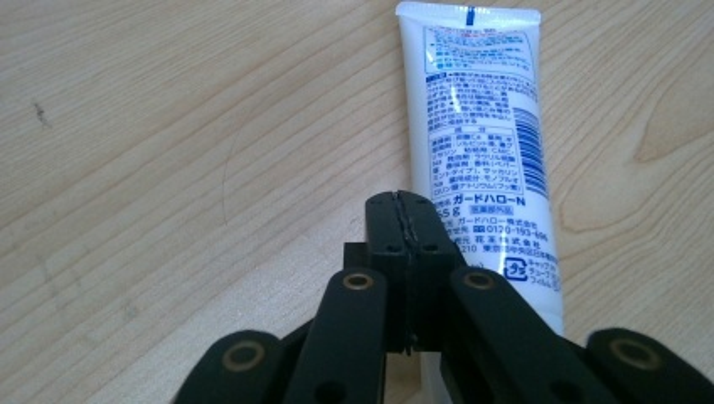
Range to the surface at (613, 46) in cm? Roughly is fine.
16 centimetres
which of the surface at (71, 192) and the tube seen at (484, 142) does the camera see from farther away
the surface at (71, 192)
In this picture, how far from the camera is the surface at (130, 184) in cm? Roughly is fine.
15 centimetres
What depth would a depth sensor at the camera report for the surface at (174, 249) in cm? Roughly is fine.
14 centimetres
I want to know how far the surface at (199, 170) is from the camera. Measure in cm. Roughly is fine.
15 centimetres
I'm wondering how far the tube seen at (484, 142) is from the surface at (613, 46). Measure in cm. Roughly is fine.
10 centimetres
Give the depth of the surface at (96, 167) relative to the camera. Measure in cm. Roughly is fine.
15 centimetres
What is the direct line distance between the surface at (674, 98) and the surface at (174, 249) in cm? Roughly is fine.
21 centimetres
